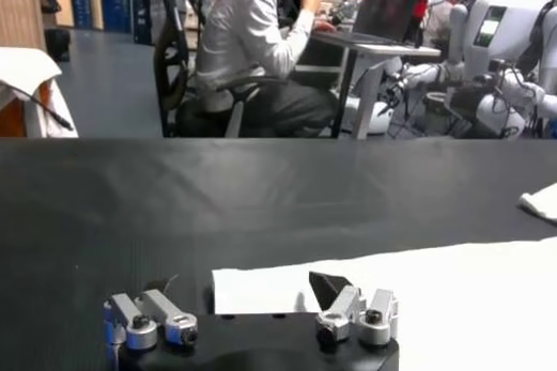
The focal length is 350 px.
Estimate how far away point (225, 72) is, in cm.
142.4
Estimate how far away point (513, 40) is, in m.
1.513
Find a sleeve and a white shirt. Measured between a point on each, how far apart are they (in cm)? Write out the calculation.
Sleeve: pixel (276, 50), depth ≈ 129.3 cm
White shirt: pixel (245, 49), depth ≈ 136.5 cm
Offset across the image ≈ 11.7 cm
Depth offset = 136.5 − 129.3 = 7.2 cm
Straight-line distance = √(offset across the image² + depth offset²) = √(11.7² + 7.2²) = 13.7 cm
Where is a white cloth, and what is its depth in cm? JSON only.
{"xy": [484, 295], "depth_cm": 25.4}
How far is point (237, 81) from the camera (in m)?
1.382
